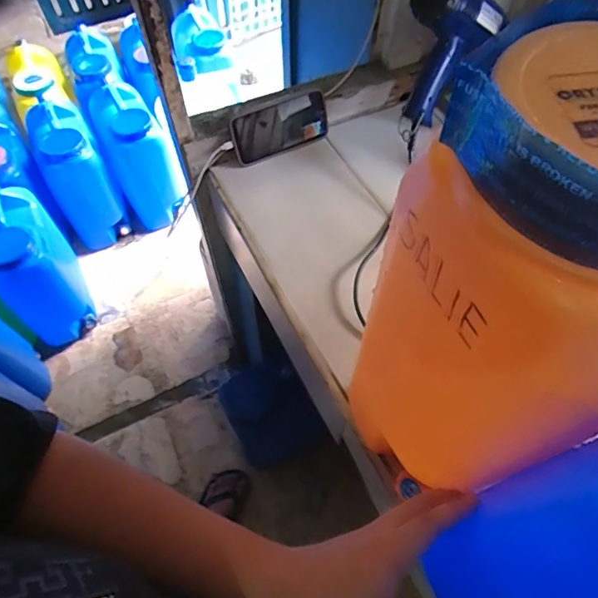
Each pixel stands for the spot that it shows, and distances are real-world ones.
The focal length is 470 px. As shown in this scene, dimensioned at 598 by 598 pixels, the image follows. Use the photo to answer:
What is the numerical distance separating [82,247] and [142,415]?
670mm

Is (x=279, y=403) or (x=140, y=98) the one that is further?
(x=140, y=98)

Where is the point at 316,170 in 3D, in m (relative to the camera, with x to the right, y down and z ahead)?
(0.029, -0.212, 0.780)

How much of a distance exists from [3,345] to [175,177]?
0.737m

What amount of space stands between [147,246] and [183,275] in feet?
0.562

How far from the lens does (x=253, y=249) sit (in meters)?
0.689

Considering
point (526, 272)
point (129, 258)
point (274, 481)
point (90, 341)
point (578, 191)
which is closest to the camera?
point (578, 191)

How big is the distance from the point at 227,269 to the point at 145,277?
0.847 m

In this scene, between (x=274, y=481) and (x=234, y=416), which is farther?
(x=274, y=481)

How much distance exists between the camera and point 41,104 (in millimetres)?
1467

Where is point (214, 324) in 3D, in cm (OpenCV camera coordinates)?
(-27.3, 8.4, 152.6)

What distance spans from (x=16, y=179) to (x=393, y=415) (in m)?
1.382

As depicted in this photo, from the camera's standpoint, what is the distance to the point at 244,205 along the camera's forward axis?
2.526ft

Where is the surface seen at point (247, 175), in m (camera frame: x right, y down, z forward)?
(-0.084, -0.200, 0.769)

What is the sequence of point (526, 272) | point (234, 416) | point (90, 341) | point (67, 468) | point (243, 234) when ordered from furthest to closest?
1. point (90, 341)
2. point (234, 416)
3. point (243, 234)
4. point (67, 468)
5. point (526, 272)

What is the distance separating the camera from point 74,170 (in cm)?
142.9

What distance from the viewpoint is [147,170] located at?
1538 millimetres

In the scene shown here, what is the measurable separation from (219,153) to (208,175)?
0.040 metres

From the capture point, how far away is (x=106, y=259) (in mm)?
1694

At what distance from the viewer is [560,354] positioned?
19.0cm

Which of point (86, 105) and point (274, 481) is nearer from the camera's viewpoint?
point (274, 481)

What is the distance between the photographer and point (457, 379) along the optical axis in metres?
0.282

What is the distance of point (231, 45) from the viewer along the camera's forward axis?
224.7 centimetres
